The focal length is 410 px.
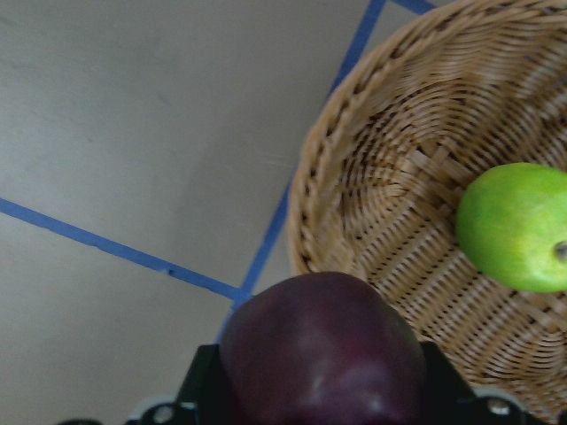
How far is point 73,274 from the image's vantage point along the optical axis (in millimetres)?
302

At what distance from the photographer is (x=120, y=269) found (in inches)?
11.95

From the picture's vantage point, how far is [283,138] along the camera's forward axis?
287 mm

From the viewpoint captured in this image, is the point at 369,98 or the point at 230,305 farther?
the point at 230,305

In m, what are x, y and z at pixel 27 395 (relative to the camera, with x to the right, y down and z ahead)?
(-0.204, 0.145, 0.325)

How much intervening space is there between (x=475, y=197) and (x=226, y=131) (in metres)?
0.172

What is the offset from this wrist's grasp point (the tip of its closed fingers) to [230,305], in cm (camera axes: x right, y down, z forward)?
(-5.4, 1.4, 15.6)

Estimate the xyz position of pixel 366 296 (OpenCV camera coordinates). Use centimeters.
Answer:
(2.5, 2.6, 12.7)

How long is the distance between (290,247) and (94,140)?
157 millimetres

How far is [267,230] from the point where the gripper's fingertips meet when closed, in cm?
15.1

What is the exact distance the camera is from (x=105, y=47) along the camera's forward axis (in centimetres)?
26.6

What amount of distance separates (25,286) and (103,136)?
0.420 ft

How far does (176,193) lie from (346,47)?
0.504ft

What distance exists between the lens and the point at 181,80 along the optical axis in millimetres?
274

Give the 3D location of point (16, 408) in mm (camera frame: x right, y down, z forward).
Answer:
(-215, 157, 327)

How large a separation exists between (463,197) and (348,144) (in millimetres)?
88

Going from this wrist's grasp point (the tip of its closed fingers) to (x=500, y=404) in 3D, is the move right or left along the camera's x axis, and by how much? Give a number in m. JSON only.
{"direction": "right", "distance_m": 0.042}

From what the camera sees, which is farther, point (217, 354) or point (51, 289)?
point (51, 289)

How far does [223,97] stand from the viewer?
0.278 meters

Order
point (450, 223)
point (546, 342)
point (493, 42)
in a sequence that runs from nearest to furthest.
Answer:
point (493, 42), point (450, 223), point (546, 342)

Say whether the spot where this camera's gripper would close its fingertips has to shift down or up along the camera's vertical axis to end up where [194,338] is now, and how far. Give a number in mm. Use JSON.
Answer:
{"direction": "down", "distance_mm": 41}

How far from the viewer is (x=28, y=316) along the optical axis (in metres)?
0.309

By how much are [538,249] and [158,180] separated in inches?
9.63

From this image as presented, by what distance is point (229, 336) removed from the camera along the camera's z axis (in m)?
0.133

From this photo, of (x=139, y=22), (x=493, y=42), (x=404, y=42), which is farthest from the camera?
(x=139, y=22)

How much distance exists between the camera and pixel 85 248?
29.8 cm
